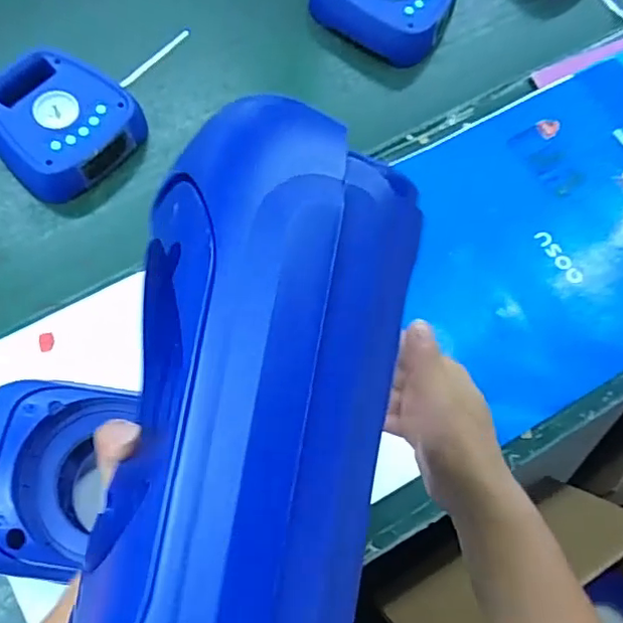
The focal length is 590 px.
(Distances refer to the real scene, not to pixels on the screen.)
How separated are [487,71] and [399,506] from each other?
0.564 metres

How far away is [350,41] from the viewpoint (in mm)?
822

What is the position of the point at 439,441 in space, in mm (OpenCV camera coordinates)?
(73, 79, 346)

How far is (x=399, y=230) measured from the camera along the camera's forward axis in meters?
0.222

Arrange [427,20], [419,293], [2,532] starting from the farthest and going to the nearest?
1. [427,20]
2. [419,293]
3. [2,532]

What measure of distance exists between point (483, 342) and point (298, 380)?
0.541m

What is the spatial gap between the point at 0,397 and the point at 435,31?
66.5 centimetres

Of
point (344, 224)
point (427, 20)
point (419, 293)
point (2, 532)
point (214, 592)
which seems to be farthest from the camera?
point (427, 20)

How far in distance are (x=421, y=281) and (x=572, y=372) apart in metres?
0.193

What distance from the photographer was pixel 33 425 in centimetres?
46.3

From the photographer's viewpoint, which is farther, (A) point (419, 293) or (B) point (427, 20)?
(B) point (427, 20)

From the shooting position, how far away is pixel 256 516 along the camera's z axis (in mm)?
178

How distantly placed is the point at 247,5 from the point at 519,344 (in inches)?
28.59

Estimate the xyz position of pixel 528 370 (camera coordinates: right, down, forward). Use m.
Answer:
(0.237, 0.074, 0.680)

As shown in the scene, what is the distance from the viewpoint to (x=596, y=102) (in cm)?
79.9

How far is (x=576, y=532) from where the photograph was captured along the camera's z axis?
911mm

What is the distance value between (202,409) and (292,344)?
3.6cm

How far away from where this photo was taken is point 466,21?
0.865 metres

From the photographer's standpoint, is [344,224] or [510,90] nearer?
[344,224]

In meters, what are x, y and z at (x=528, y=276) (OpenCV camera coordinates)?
(0.241, -0.031, 0.708)

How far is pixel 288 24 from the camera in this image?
105.3cm

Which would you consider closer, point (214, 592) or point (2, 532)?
point (214, 592)

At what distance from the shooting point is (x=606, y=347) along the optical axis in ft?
2.226
